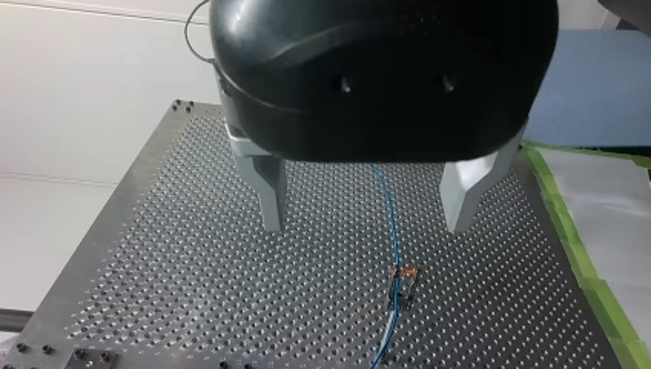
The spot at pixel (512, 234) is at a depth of 0.838 m.
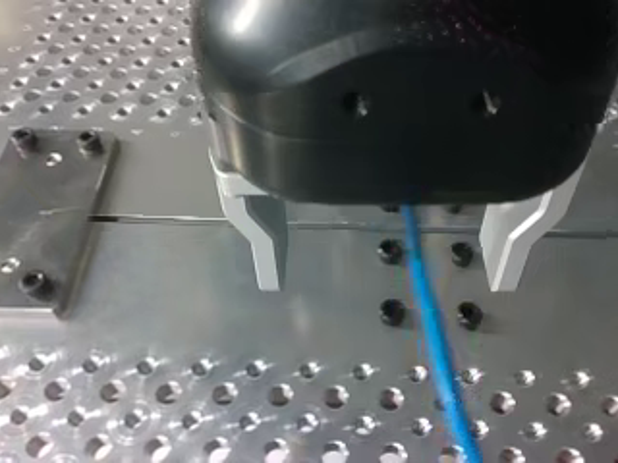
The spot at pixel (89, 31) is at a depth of 0.352 m.
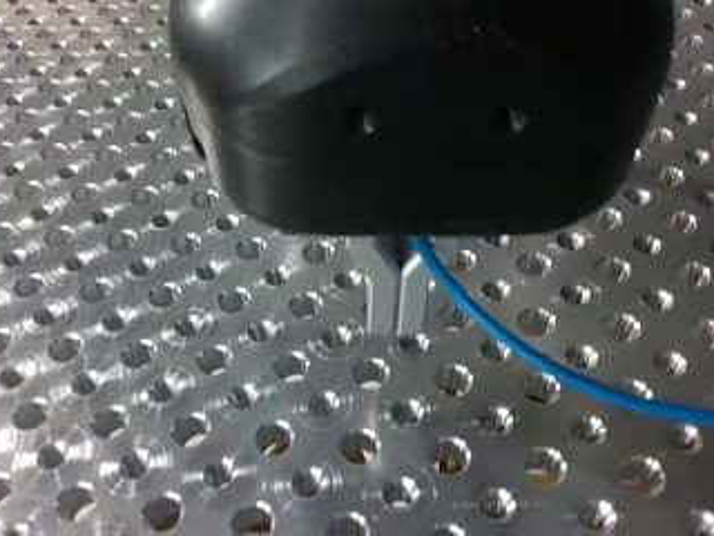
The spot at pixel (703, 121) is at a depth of 0.225 m.
